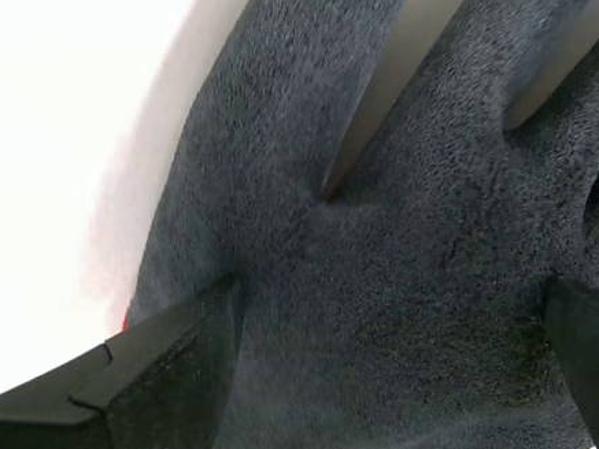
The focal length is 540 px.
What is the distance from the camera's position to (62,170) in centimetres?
13.0

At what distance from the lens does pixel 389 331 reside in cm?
10.6

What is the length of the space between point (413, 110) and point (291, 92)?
0.079ft

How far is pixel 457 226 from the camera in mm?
102

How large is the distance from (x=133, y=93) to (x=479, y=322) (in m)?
0.091

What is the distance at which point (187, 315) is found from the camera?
83 millimetres

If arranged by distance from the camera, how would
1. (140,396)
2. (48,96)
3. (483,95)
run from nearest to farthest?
1. (140,396)
2. (483,95)
3. (48,96)

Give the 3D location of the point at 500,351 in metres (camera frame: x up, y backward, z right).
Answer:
(-0.026, -0.107, 0.041)

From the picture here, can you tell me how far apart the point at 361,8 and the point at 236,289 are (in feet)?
0.185

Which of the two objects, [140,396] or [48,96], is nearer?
[140,396]

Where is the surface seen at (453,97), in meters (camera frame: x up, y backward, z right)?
(0.024, -0.099, 0.029)

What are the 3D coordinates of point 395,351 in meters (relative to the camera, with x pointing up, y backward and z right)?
(-0.025, -0.107, 0.019)

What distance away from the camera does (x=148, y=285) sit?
0.124 metres

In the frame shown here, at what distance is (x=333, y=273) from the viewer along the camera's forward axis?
4.16 inches

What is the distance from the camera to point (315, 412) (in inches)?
4.60

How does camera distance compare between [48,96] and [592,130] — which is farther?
[48,96]

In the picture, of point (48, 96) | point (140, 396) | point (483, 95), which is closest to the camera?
point (140, 396)

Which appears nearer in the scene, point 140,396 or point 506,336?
point 140,396

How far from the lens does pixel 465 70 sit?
3.90 inches

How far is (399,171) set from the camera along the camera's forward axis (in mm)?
103

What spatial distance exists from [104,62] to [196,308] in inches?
2.70

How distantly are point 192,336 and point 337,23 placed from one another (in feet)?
0.198

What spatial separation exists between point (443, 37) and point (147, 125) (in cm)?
7.0
